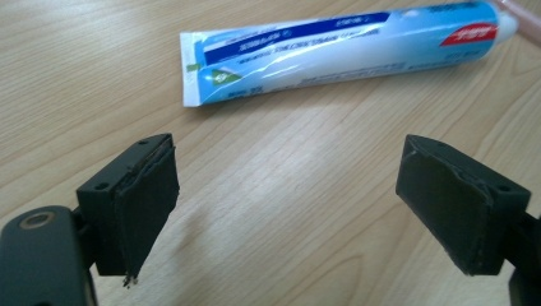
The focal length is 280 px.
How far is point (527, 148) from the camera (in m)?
0.163
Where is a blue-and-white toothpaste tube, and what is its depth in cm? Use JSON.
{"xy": [243, 61], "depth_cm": 15.2}
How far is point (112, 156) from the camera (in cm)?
13.7
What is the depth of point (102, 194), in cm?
6.5
